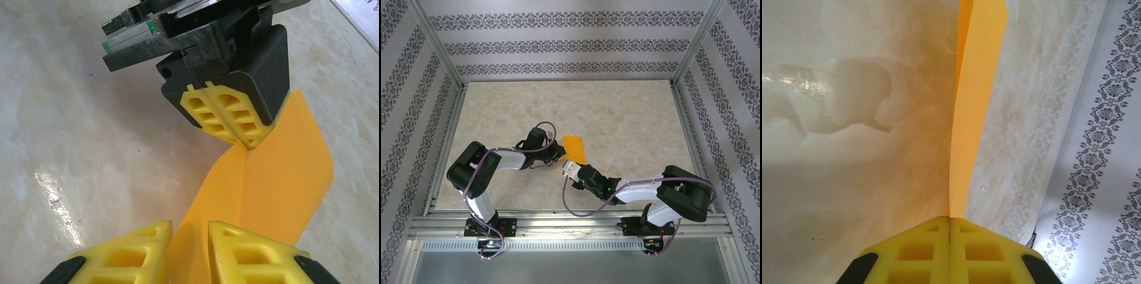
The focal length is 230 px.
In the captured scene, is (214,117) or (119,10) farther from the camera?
(119,10)

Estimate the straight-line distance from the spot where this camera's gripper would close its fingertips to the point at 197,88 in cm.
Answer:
6.4

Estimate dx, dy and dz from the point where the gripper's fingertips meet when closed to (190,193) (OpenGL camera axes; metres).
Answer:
(0.000, 0.001, -0.067)

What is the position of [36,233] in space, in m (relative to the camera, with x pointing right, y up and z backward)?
(-0.077, -0.045, -0.116)

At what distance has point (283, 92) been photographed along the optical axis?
123 mm

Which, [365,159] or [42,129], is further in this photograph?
[365,159]

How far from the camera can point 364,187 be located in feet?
0.80

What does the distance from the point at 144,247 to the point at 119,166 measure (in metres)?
0.09

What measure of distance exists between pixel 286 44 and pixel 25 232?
163 mm

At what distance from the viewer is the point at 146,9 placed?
0.328 ft

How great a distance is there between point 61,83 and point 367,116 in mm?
367

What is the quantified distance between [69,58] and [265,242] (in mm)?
175

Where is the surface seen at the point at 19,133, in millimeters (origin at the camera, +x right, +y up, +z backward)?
(-98, 6, -133)

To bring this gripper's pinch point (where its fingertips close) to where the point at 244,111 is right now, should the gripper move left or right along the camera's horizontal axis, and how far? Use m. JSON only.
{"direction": "right", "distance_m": 0.027}

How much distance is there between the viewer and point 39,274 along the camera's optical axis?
0.11 meters

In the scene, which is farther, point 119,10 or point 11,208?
point 119,10

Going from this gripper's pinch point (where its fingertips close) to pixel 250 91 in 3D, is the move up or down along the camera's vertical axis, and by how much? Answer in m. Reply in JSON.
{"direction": "up", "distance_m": 0.058}

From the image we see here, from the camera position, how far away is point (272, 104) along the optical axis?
0.363 feet

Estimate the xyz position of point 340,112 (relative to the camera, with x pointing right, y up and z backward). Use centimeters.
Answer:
(19.0, 4.0, -29.1)

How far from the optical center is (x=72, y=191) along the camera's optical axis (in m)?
0.13

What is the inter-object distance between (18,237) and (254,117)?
129mm

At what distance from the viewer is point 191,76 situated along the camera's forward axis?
106 millimetres

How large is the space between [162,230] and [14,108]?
0.405 ft

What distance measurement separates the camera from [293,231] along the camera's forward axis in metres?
0.18

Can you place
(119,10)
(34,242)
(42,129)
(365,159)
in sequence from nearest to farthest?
(34,242)
(42,129)
(119,10)
(365,159)

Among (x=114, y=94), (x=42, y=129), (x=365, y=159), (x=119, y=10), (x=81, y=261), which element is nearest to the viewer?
(x=81, y=261)

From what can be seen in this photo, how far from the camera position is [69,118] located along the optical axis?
5.88 inches
